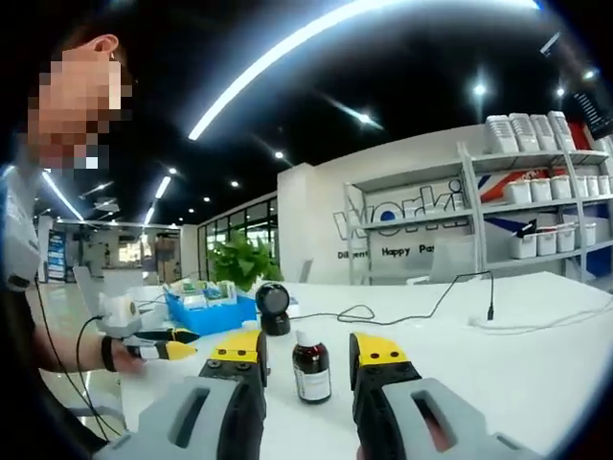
what depth is the surface at 443,272 at
Use feet. Roughly is fine. Answer: Roughly 5 ft.
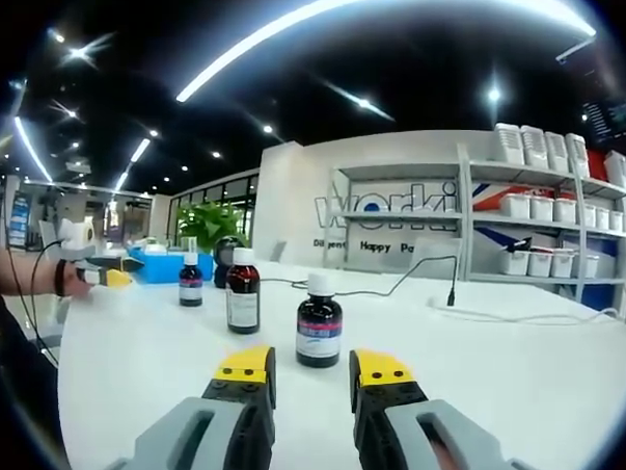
what depth is the surface at 423,238 at
Use feet. Roughly is fine. Answer: Roughly 6 ft.
